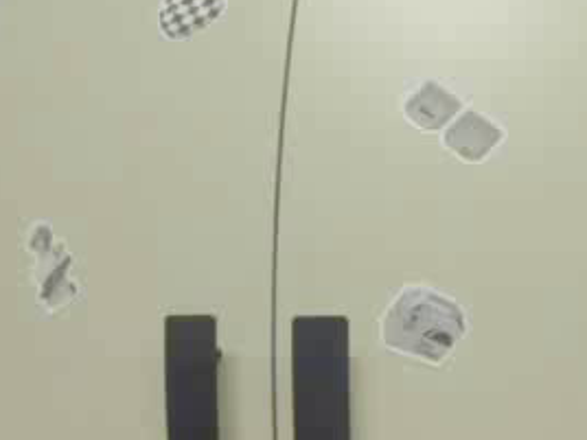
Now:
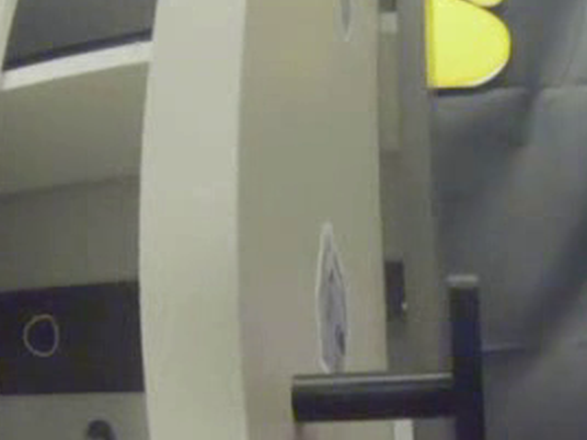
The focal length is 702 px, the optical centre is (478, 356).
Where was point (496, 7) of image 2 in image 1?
out of view
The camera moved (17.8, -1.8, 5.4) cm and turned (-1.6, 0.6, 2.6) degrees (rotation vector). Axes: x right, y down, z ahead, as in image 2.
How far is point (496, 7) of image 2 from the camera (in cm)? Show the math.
In image 1: out of view, so can't triangulate
Estimated depth ≈ 93.1 cm
